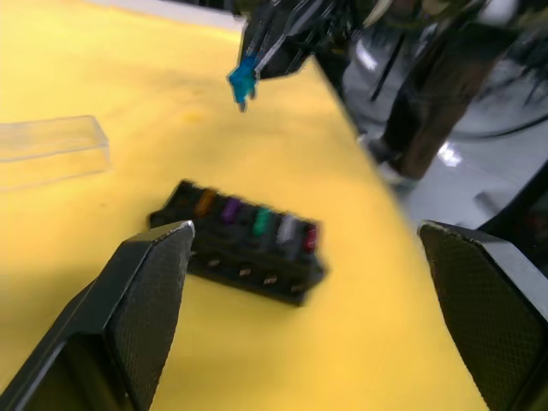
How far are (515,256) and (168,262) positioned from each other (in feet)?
0.26

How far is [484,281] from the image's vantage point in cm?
7.2

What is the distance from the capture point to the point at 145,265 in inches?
2.70

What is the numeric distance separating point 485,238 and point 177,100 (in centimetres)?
32.4

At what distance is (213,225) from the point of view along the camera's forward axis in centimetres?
18.7

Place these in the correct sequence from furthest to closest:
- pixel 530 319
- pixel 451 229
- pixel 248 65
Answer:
pixel 248 65, pixel 451 229, pixel 530 319

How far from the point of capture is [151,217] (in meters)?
0.20

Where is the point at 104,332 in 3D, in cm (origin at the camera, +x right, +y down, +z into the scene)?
(-2.8, 2.1, 5.5)

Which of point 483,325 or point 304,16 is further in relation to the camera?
point 304,16

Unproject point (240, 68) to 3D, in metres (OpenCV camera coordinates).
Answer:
(-0.016, -0.062, 0.151)

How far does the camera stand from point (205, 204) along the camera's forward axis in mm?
194

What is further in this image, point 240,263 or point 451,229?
point 240,263

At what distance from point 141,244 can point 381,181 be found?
286mm

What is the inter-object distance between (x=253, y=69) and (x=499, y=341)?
0.13m

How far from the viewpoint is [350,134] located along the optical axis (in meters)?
0.38

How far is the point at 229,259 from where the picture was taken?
0.614ft

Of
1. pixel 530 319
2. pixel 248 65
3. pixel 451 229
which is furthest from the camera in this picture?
pixel 248 65

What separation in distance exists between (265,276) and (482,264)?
13.0 centimetres

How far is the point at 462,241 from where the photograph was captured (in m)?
0.08

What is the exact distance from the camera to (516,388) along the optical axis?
0.206ft

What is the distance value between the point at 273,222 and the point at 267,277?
0.107ft

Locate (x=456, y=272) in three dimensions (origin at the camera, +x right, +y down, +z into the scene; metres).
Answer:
(0.044, 0.016, 0.083)

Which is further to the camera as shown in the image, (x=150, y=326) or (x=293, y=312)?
(x=293, y=312)
